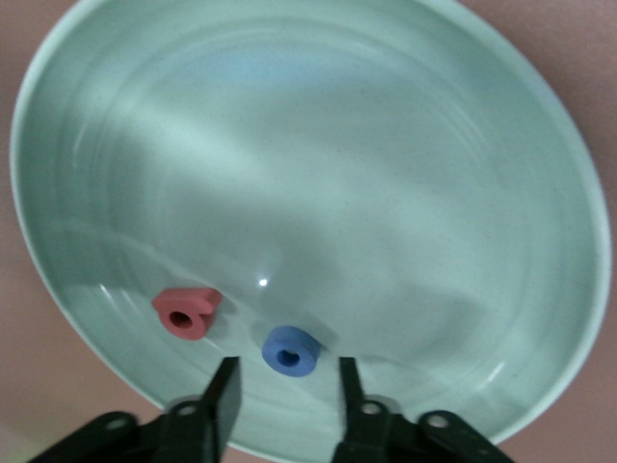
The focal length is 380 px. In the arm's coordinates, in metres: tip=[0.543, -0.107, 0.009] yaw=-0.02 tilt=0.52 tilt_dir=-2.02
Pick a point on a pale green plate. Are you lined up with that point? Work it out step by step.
Pale green plate: at (367, 158)
Where the gripper would land: (289, 372)
Error right in the image ≈ 0.027 m
Error up in the image ≈ 0.097 m
Image right, in the arm's axes = (cos(yaw), sin(yaw)) = (cos(-0.02), sin(-0.02)) = (1.000, -0.020)
Image up, in the arm's axes = (-sin(yaw), cos(yaw)) = (0.020, 1.000)
Move = error right * image right + error up * image up = 0.027 * (1.000, -0.020) + 0.097 * (0.020, 1.000) = (0.029, 0.096) m
Goal = tip + move = (0.543, -0.107) + (0.029, 0.096) = (0.572, -0.011) m
Length of the move = sqrt(0.029^2 + 0.096^2) = 0.100 m
Lined up (within 0.02 m)? 0.100 >= 0.02, so no
